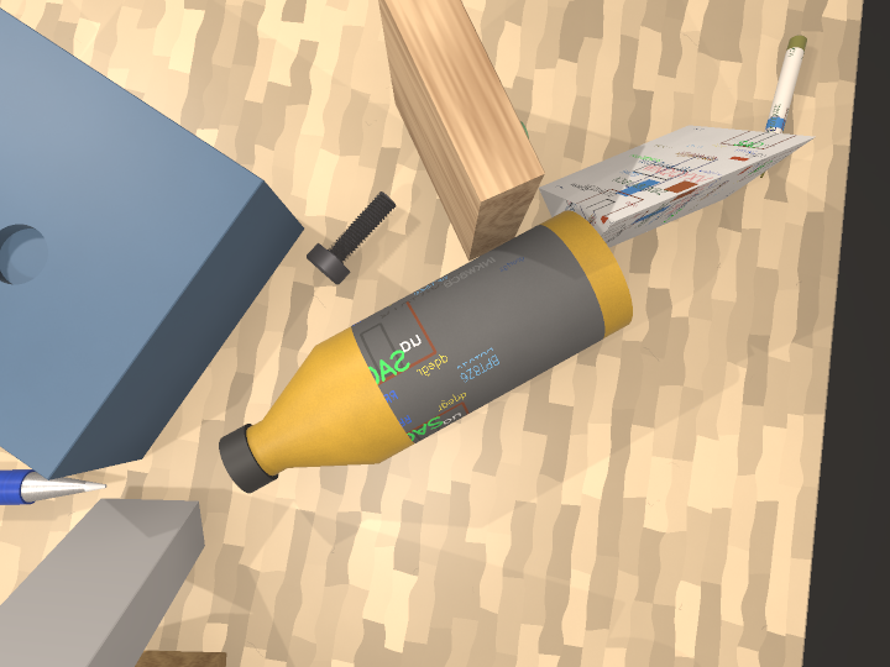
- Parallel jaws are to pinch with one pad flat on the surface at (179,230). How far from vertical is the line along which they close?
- 0 degrees.
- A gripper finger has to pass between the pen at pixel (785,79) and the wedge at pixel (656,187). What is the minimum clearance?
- 2.1 centimetres.
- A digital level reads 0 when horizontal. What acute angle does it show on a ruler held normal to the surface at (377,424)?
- 61 degrees.
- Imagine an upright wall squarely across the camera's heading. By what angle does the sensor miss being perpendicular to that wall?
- 6 degrees.
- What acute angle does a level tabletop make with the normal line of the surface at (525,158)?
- 90 degrees.
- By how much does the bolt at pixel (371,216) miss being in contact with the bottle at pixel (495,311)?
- 3.0 centimetres.
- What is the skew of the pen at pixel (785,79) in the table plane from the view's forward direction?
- 15 degrees.
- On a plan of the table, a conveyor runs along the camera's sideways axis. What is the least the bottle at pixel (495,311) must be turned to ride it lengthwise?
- 29 degrees.
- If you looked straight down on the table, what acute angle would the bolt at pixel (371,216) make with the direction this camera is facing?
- 39 degrees.
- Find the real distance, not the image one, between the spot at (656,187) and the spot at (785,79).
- 13.7 centimetres.
